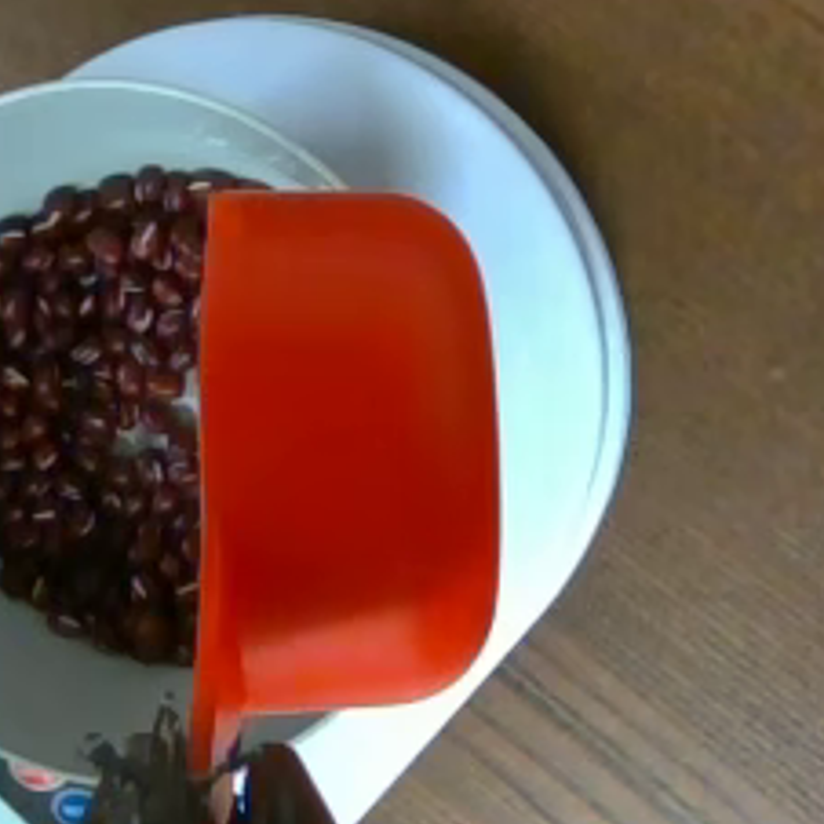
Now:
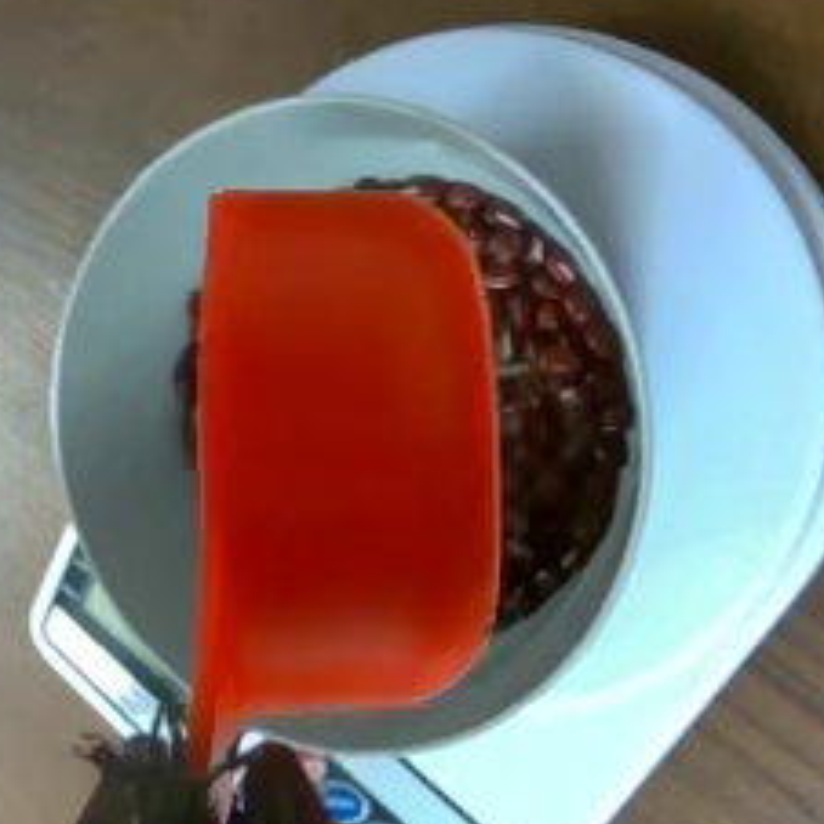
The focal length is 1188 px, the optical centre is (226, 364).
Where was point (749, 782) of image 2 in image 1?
[483, 779]
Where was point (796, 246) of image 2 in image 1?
[577, 273]
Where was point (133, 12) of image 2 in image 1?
out of view
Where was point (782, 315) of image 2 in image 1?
[559, 340]
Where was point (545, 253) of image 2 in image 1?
hidden
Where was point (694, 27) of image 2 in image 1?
[480, 40]
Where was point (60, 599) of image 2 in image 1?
out of view
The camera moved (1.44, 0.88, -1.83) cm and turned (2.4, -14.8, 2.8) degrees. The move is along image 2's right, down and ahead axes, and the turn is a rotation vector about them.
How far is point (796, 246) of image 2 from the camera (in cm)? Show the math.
In image 1: (577, 273)
Lens distortion: small
Corrected for the turn = (577, 273) rotated by (-2.4, 14.8, -2.8) degrees = (941, 288)
Shift in x = 941 - 796 = 145 px
Pixels from centre = 941 - 226 = 715 px
Depth = (focal length × move right - pixels from centre × move ahead) / shift = (1188 × 1.44 - 715 × (-1.83)) / 145 = (1710.72 - (-1308.45)) / 145 = 3019.17 / 145 = 20.8 cm
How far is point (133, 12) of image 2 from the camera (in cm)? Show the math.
In image 1: out of view, so can't triangulate
Estimated depth ≈ 33.0 cm
